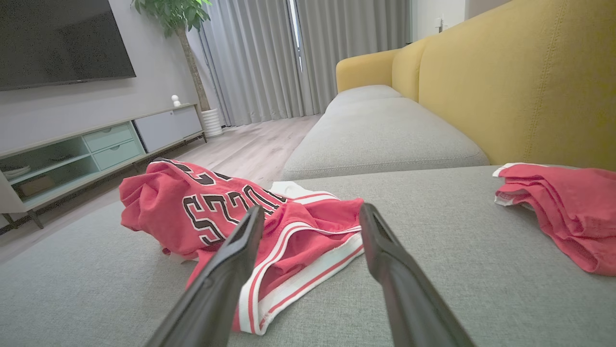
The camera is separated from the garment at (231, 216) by 26.2 centimeters.
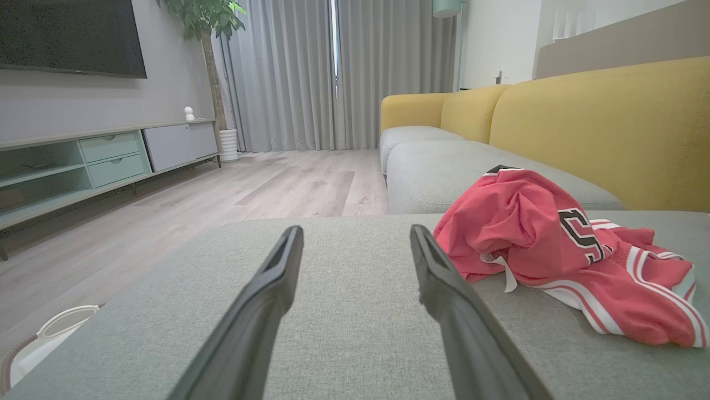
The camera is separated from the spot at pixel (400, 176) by 101.1 centimeters.
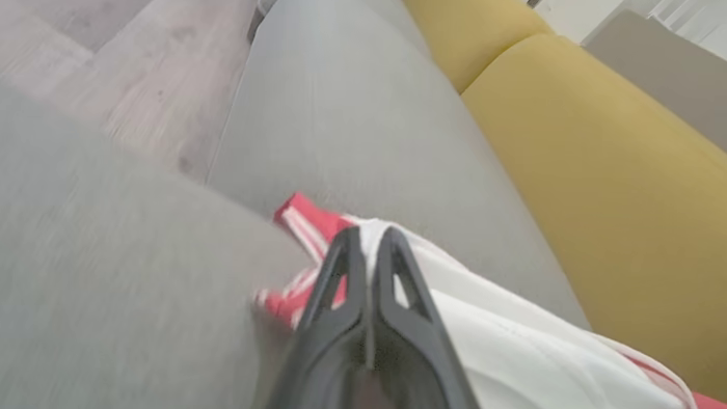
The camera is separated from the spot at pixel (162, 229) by 25.2 centimeters.
